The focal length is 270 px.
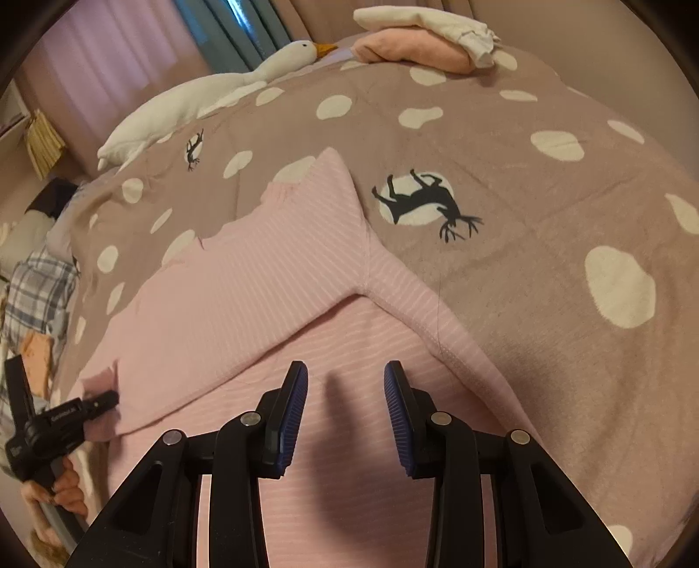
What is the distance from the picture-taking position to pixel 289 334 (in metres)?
0.171

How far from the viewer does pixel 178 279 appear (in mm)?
277

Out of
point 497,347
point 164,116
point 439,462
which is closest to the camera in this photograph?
point 439,462

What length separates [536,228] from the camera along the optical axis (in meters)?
0.160

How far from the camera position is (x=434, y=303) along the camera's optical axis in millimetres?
148

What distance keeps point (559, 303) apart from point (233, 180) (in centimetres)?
45.4

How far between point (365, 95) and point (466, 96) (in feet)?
0.577

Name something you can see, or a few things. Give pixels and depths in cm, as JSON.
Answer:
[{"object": "plush goose", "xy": [209, 96], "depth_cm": 52.8}, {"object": "spotted bedspread", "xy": [524, 184], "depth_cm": 18.5}]

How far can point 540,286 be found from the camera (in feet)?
0.456

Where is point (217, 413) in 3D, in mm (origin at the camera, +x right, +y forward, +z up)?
(-93, 164, -80)

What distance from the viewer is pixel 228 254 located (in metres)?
0.257

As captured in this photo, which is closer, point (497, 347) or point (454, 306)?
point (497, 347)

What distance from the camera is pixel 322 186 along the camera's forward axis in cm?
22.7

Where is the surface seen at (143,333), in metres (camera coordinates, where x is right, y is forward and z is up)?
(-0.242, 0.251, -0.039)

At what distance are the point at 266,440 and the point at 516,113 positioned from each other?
1.412 feet

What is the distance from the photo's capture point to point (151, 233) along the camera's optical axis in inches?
16.84

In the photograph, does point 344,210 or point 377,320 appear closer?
point 377,320

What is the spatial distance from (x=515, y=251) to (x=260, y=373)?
0.193 metres
